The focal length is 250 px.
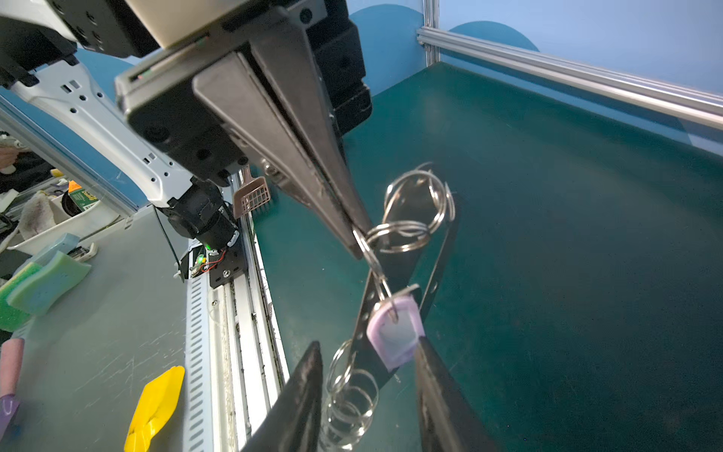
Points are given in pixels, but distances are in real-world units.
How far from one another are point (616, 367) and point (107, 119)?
2.171 ft

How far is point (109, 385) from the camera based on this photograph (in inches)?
15.73

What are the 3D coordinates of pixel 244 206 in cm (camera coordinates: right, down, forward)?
(-28.1, -0.1, 59.7)

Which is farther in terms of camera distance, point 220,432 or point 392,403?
point 220,432

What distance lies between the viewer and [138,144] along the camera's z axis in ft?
1.17

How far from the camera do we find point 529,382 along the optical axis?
280mm

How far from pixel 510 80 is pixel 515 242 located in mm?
473

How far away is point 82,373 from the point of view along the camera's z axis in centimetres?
42.5

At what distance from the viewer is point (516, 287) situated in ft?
1.13

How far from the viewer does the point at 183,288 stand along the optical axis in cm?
49.1

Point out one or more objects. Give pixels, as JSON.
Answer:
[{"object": "keyring", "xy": [397, 332]}]

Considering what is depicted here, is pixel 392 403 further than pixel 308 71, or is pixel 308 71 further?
pixel 392 403

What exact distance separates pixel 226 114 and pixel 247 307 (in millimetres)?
417

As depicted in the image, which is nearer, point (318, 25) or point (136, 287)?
point (318, 25)

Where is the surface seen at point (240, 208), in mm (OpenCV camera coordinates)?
(-288, 4, 594)

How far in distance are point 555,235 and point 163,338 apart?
649 millimetres

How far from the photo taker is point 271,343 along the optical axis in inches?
15.06

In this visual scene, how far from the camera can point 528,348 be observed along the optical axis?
11.76 inches
